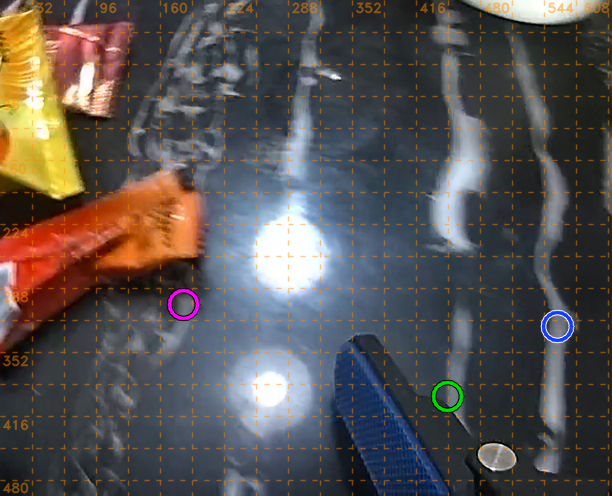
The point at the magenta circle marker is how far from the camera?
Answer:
15.2 centimetres.
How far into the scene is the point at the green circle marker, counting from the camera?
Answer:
14.3 centimetres.
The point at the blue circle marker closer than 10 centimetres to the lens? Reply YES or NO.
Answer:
NO.
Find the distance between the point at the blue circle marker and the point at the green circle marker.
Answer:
4.0 centimetres.
